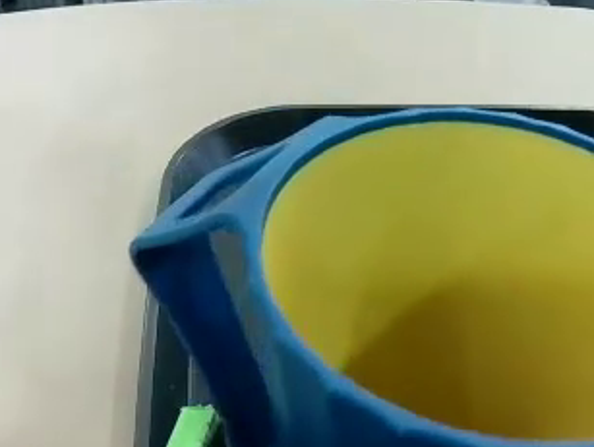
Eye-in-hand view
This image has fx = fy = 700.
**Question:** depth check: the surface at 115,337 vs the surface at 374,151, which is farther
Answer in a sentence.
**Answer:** The surface at 115,337 is further.

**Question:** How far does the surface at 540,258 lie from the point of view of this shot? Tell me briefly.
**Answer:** Somewhere near 132 mm.

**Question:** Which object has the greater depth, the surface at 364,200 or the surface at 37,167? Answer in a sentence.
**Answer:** It's the surface at 37,167.

